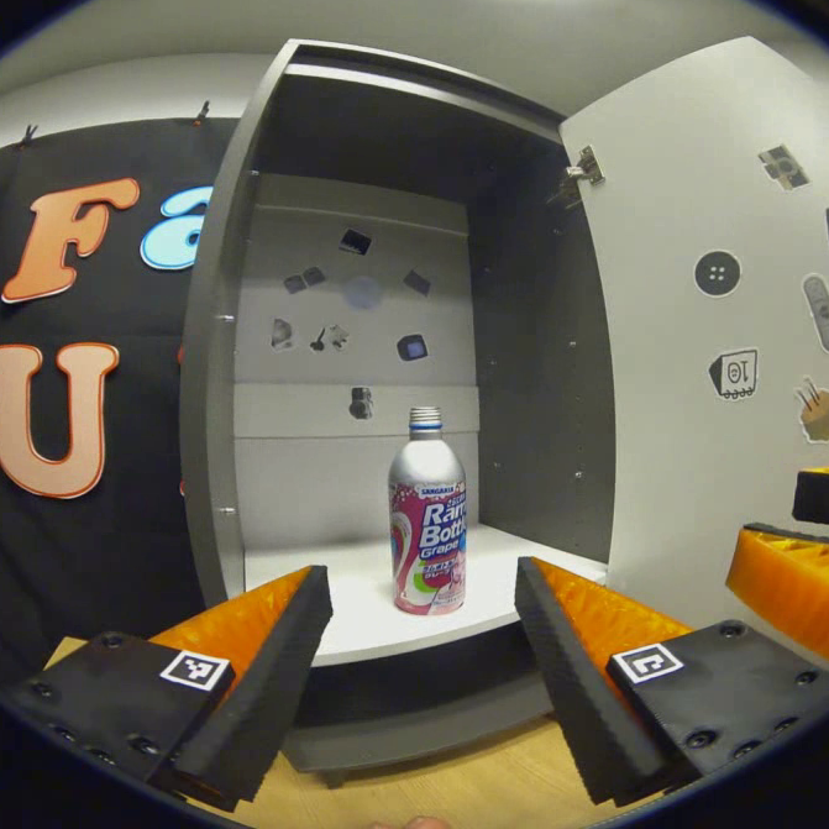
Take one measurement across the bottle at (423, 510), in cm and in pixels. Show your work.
Physical size ≈ 6.0 cm
Edges: (391, 510), (466, 510)
Size in pixels = 466 - 391 = 75 px
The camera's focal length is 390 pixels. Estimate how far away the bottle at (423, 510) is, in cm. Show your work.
Distance from the camera = focal length × physical size / size in pixels = 390 × 6.0 / 75 = 31.2 cm
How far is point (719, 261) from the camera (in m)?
0.234
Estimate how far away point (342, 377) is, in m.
0.531
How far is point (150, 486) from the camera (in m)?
0.547
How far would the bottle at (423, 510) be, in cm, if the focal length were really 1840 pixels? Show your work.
Distance from the camera = focal length × physical size / size in pixels = 1840 × 6.0 / 75 = 147.2 cm
